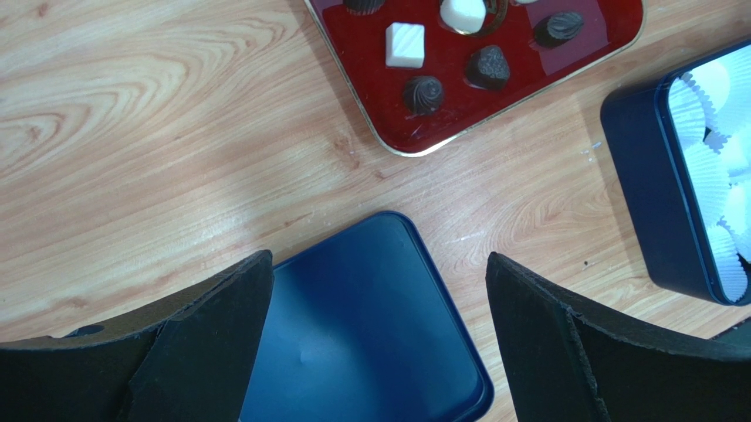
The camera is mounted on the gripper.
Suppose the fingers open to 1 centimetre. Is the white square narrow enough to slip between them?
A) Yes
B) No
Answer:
B
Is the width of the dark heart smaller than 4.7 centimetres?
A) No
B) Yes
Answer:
B
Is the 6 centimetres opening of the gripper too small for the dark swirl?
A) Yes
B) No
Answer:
B
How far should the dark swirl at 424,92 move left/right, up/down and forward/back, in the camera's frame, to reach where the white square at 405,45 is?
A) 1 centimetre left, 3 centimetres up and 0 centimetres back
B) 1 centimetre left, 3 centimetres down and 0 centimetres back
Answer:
A
